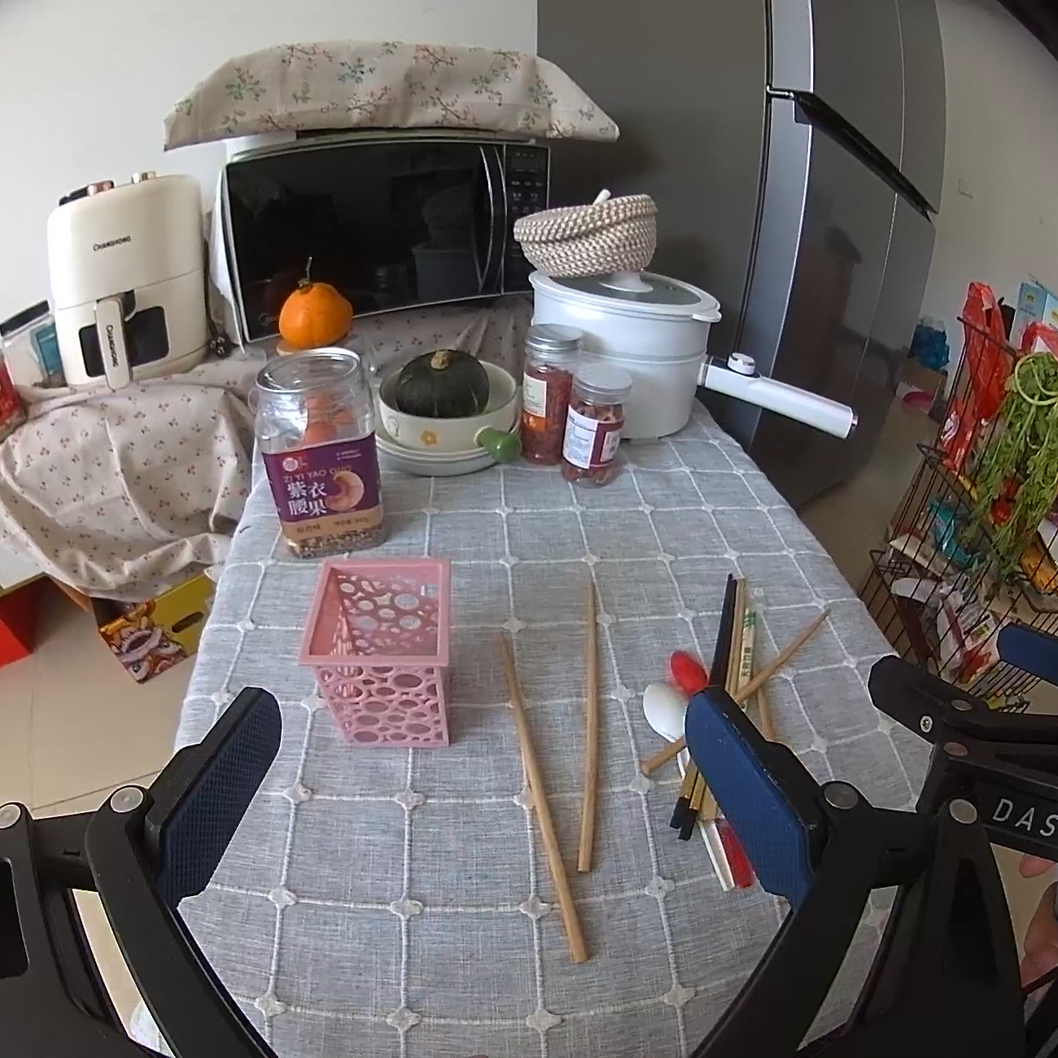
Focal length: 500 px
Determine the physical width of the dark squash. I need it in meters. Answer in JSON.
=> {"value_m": 0.097}
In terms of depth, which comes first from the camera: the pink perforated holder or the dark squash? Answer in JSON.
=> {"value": "pink perforated holder"}
